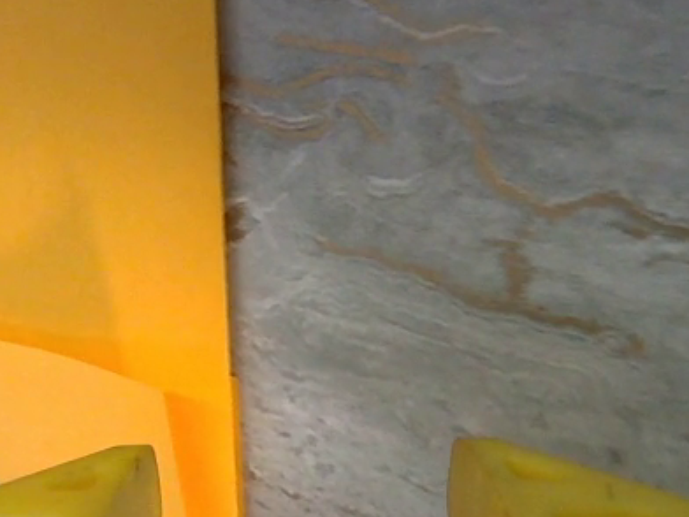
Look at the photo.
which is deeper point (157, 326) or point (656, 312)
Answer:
point (157, 326)
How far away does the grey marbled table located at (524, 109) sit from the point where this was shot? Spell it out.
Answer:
four inches
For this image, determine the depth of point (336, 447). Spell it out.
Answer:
four inches
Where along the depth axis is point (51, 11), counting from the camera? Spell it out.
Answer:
five inches
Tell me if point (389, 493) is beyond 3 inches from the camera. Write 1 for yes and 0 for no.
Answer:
1
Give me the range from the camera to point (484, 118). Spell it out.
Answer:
four inches
